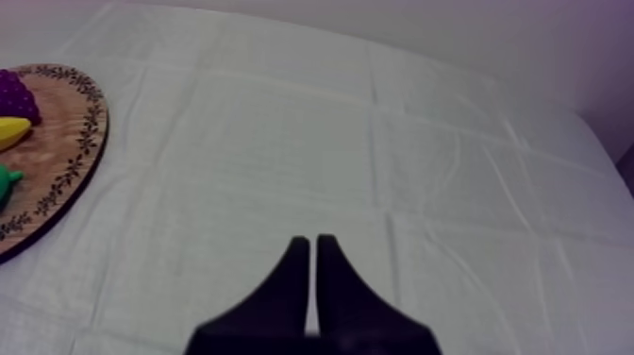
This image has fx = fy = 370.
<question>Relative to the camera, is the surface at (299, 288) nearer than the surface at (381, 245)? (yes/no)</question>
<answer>Yes.</answer>
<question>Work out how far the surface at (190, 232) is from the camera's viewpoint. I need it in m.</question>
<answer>~0.294 meters.</answer>
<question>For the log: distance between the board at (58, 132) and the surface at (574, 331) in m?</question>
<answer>~0.601 meters.</answer>
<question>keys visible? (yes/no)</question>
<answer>No.</answer>
